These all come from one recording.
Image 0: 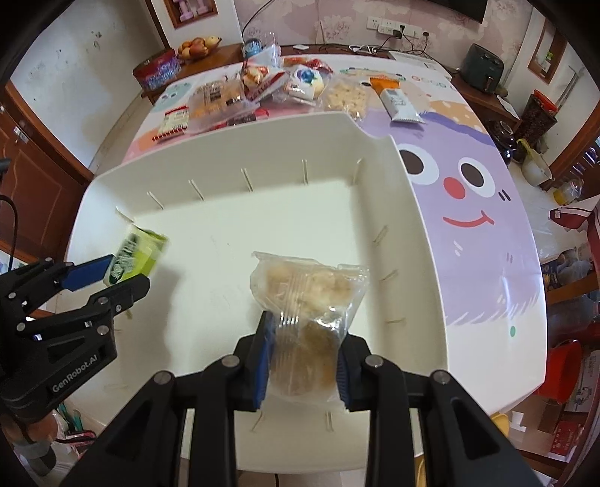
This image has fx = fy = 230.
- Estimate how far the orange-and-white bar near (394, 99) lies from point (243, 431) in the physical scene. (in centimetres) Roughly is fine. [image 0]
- Approximately 43 cm.
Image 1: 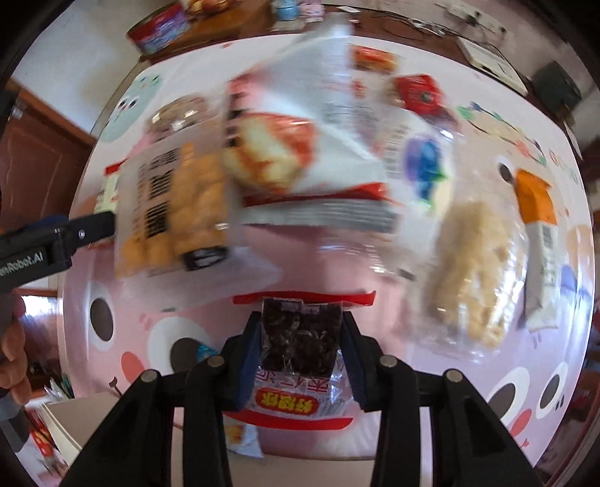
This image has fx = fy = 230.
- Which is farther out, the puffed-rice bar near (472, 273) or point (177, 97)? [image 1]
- Point (177, 97).
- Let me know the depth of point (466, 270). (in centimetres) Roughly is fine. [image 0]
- Approximately 20 cm.
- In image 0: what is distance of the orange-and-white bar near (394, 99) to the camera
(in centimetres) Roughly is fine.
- Approximately 26 cm.
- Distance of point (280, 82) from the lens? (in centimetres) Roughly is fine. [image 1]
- Approximately 7 cm.
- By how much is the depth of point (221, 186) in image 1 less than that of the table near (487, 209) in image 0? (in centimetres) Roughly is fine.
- 11 cm.
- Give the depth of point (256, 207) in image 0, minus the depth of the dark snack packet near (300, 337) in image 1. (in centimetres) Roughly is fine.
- 12 cm.
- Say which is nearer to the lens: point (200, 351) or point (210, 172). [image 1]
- Point (210, 172).
